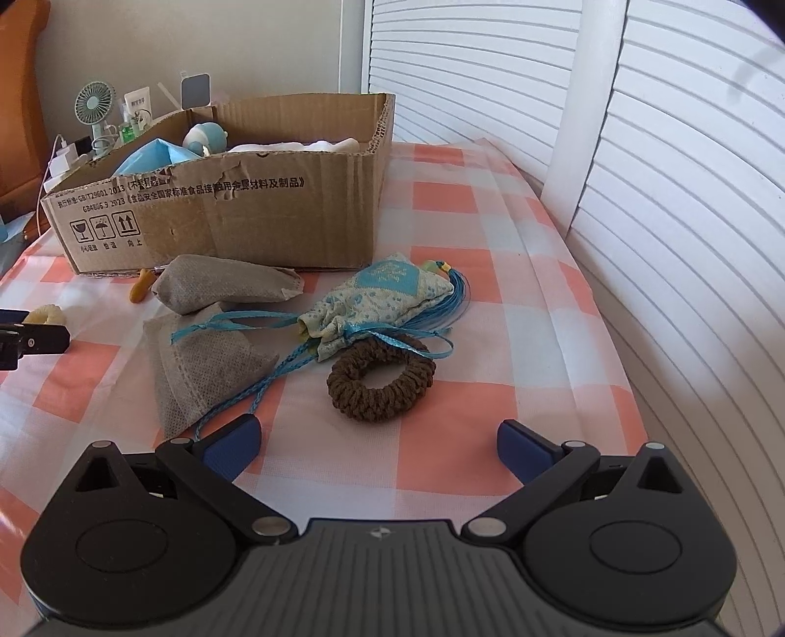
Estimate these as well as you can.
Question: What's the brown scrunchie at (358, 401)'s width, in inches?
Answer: 1.5 inches.

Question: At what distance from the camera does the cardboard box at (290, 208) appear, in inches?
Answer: 7.2 inches.

